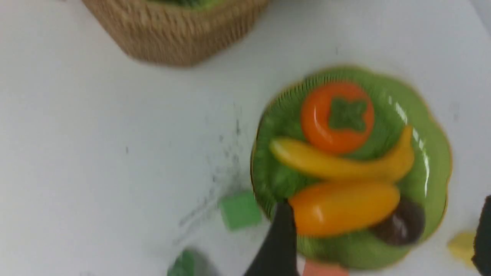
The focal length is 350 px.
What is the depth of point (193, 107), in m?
0.406
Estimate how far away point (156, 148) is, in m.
0.389
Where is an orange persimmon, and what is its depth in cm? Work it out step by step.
Location: (338, 113)
Endpoints: (300, 120), (374, 116)
Size in pixels = sqrt((374 - 300)^2 + (120 - 116)^2) = 74 px
Real size: about 8.4 cm
Distance = focal length * real size / size in pixels = 350 * 8.4 / 74 = 39.7 cm
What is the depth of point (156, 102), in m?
0.399
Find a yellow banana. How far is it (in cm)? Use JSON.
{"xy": [321, 165], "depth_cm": 39.5}
